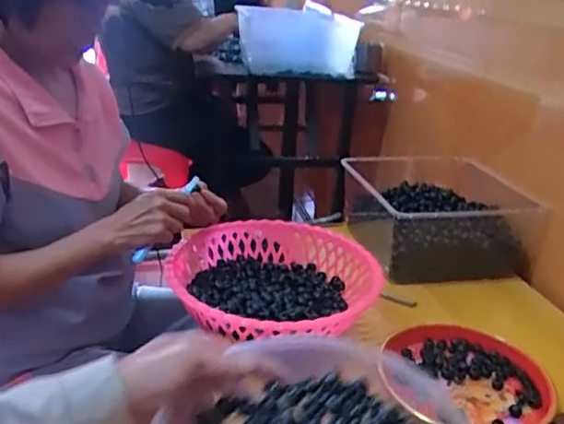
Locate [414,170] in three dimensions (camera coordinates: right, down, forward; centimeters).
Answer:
(29.9, -9.3, 129.1)

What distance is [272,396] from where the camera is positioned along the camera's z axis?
1.517ft

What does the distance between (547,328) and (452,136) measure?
846mm

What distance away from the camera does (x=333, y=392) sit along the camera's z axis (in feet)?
1.517

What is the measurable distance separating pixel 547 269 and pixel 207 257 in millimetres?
602

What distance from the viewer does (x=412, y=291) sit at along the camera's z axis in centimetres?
100.2

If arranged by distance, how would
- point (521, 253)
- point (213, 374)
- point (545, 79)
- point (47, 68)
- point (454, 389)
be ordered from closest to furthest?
1. point (213, 374)
2. point (454, 389)
3. point (47, 68)
4. point (521, 253)
5. point (545, 79)

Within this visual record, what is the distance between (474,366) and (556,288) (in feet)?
1.026

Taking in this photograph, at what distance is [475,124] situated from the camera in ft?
5.187

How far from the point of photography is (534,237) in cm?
103.6

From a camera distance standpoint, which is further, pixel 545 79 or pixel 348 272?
pixel 545 79

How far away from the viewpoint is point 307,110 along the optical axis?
1731mm

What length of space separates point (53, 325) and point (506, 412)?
666mm

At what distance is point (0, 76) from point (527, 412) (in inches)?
31.70

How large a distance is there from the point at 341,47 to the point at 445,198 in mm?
675

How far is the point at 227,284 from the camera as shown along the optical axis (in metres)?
0.901

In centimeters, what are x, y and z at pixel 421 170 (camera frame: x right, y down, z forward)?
(31.3, -9.4, 128.1)

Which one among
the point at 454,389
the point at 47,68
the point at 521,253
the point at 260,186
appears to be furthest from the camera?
the point at 260,186

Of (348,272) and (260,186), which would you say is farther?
(260,186)

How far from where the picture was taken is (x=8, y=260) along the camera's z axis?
760 millimetres

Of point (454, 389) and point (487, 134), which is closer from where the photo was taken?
point (454, 389)

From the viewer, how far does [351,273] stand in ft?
2.943

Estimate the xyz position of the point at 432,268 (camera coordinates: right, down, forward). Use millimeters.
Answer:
(271, 102, 1029)
